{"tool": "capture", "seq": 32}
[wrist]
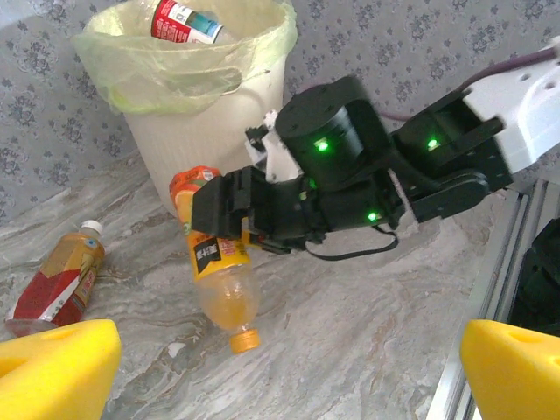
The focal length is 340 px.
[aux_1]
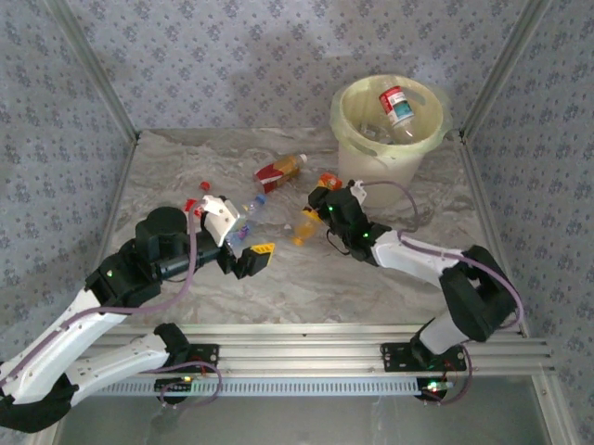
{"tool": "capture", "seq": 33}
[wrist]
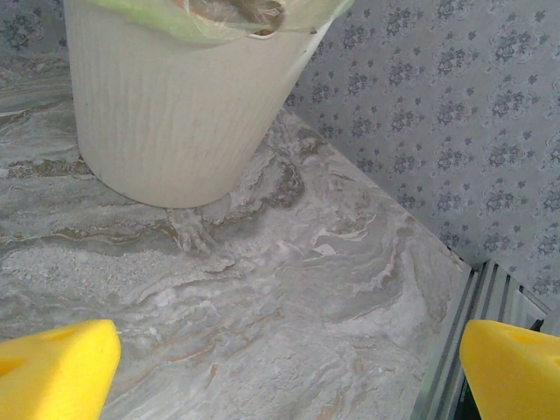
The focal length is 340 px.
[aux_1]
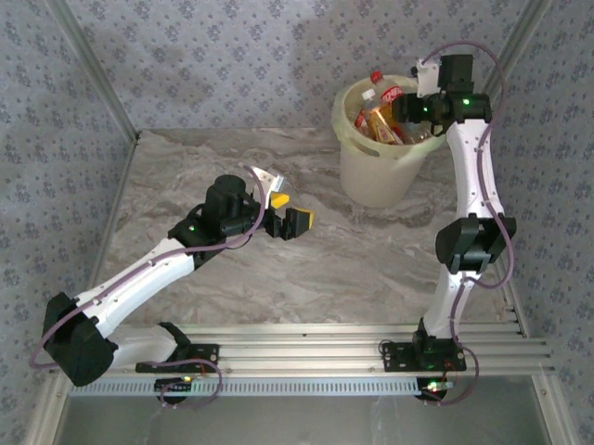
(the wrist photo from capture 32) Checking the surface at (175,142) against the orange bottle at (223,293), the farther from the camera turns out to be the surface at (175,142).
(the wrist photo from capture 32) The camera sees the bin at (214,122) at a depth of 437 mm.
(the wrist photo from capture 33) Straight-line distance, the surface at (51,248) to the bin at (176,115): 187 mm.
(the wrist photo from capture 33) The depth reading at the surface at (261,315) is 392 mm.
